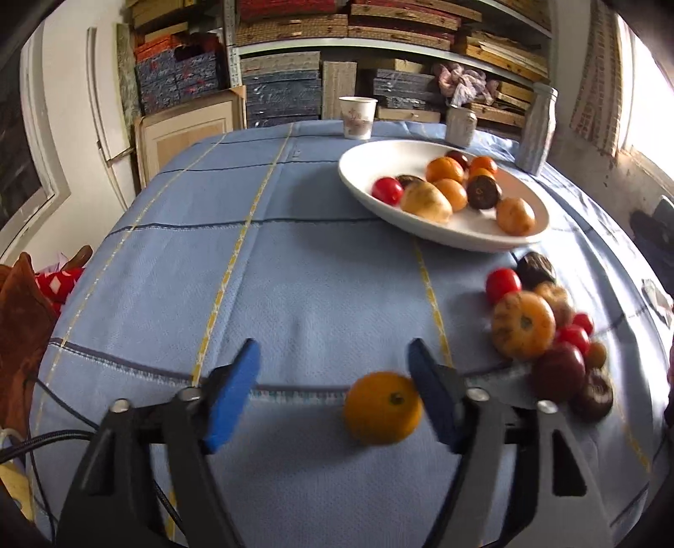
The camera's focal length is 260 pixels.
**Judging from the image, how far is the white oval bowl at (x=464, y=243) from point (x=471, y=477)? If something is missing from the image, reply 'absent'.**
17.5 centimeters

**Point (x=390, y=137) is it farther from camera than the small orange at (x=383, y=408)? (Y/N)
If something is missing from the image, reply 'absent'.**
Y

